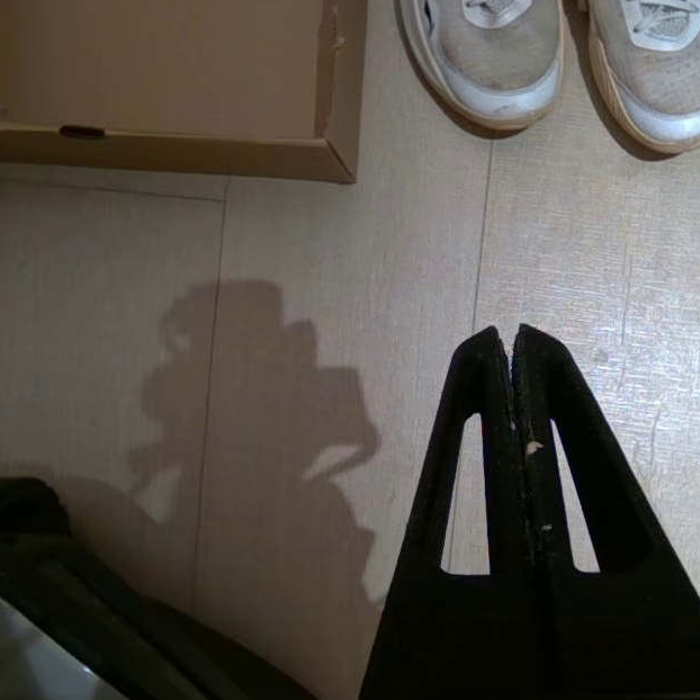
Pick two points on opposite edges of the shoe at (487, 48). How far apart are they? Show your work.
Real size ≈ 11.4 cm
Edge pixels: (411, 48), (563, 48)
Size in the image = 563 - 411 = 152 px
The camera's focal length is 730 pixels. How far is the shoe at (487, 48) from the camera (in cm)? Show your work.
Depth = focal length * real size / size in the image = 730 * 11.4 / 152 = 54.8 cm
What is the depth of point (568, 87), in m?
0.57
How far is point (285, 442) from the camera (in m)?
0.58
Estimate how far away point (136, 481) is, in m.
0.59
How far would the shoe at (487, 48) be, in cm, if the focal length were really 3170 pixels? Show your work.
Depth = focal length * real size / size in the image = 3170 * 11.4 / 152 = 237.8 cm
